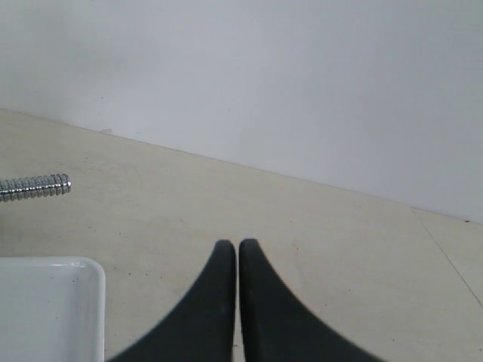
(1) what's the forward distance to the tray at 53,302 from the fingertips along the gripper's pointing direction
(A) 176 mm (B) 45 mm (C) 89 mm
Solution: (A)
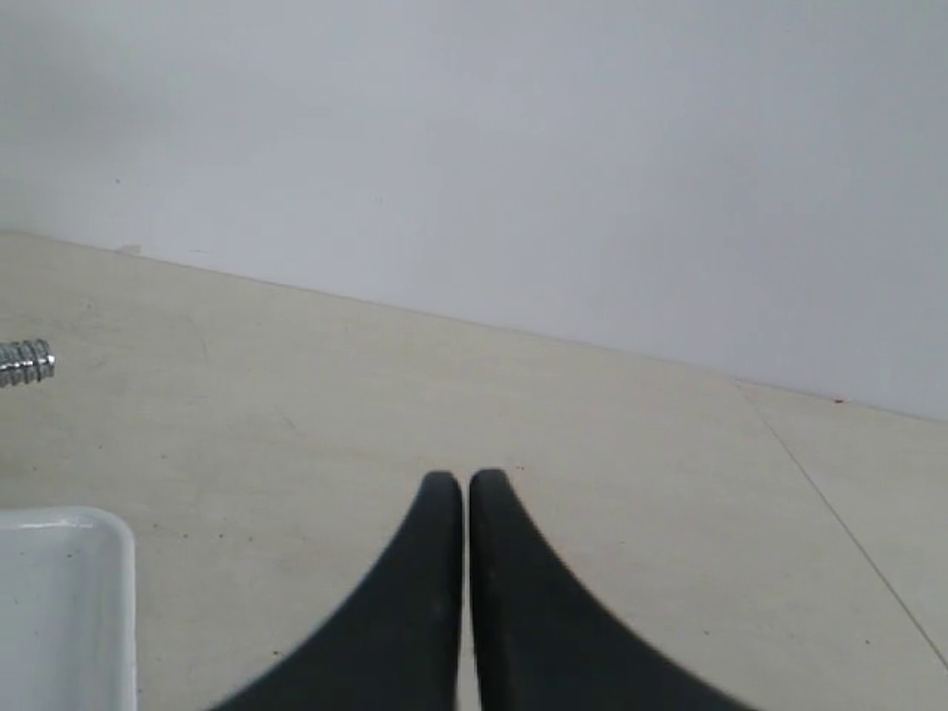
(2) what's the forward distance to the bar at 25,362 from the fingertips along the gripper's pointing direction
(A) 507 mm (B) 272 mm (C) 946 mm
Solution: (B)
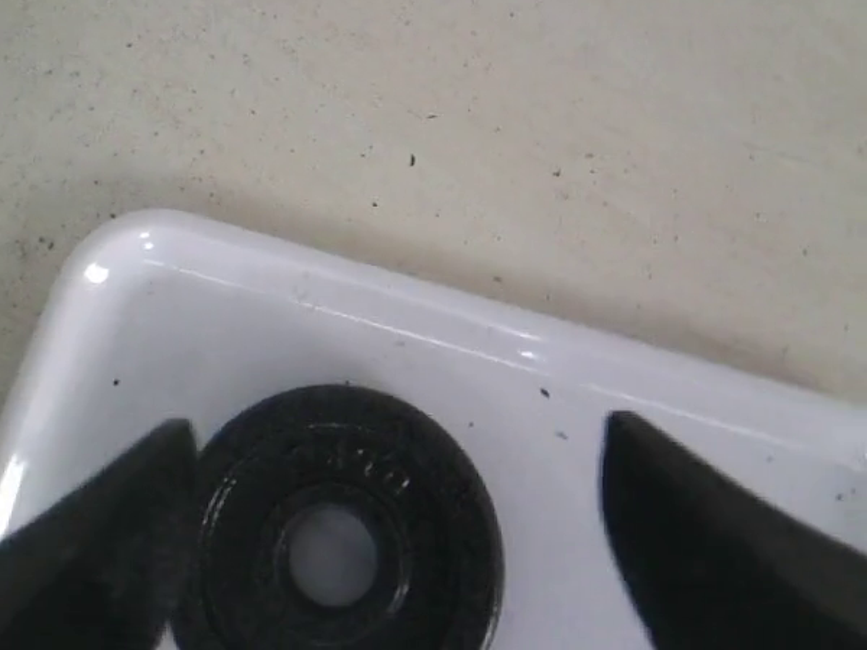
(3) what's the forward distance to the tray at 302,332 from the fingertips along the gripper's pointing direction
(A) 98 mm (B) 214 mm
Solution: (A)
